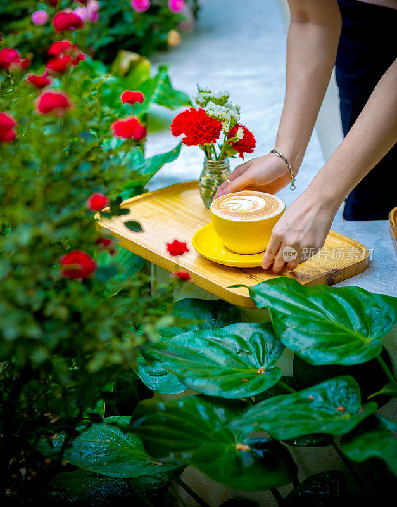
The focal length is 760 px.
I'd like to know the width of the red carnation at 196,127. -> ~2.9 inches
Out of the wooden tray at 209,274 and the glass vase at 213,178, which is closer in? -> The wooden tray
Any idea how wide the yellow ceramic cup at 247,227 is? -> ~3.8 inches
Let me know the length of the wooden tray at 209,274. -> ~15.5 inches
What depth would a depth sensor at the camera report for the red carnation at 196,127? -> ~44.8 inches
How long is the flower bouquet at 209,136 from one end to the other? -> ~7.2 inches
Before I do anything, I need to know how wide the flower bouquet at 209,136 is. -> ~4.6 inches
